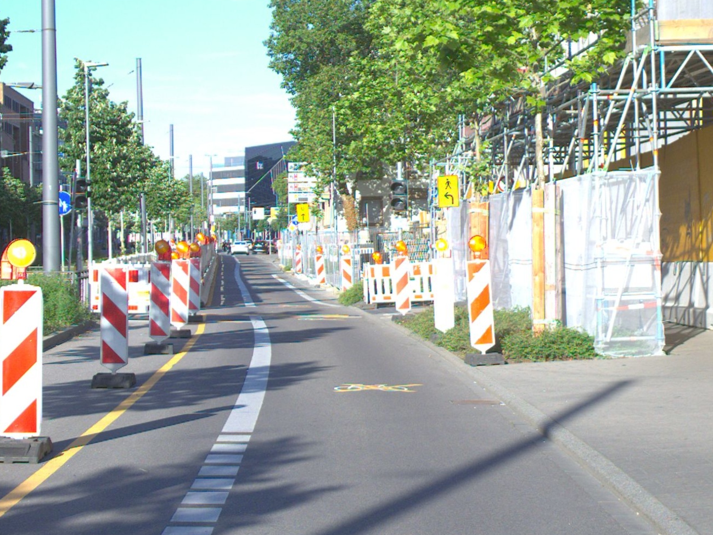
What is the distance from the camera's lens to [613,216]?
75.1 ft

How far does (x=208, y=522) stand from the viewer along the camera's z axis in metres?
10.1

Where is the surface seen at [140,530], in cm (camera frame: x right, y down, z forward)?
(-114, 137, 988)

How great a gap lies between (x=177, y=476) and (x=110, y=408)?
4.82m

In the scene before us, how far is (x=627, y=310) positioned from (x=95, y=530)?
13944 millimetres

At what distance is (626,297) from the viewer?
22.9 metres

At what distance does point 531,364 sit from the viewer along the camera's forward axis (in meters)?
21.9

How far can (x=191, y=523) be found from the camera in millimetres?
10108

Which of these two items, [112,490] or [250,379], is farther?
[250,379]

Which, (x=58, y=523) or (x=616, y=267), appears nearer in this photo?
(x=58, y=523)

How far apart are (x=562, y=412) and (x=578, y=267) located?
30.6ft

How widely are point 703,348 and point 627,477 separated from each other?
1191cm

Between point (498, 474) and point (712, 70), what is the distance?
14.6 metres

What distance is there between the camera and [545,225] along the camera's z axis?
2888cm

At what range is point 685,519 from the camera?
10057 millimetres

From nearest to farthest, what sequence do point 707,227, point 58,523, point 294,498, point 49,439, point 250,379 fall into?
point 58,523 → point 294,498 → point 49,439 → point 250,379 → point 707,227

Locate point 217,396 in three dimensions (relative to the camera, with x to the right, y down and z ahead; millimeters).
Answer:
(-1357, 1251, 18297)

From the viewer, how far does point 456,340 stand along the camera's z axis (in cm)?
2780

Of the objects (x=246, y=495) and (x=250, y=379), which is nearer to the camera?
(x=246, y=495)

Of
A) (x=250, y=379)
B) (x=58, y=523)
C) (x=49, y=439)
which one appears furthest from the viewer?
(x=250, y=379)

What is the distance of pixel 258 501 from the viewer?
10935 mm

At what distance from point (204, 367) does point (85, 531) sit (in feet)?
42.0

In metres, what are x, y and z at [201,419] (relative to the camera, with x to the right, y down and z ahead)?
(-1.31, 1.28, 15.88)
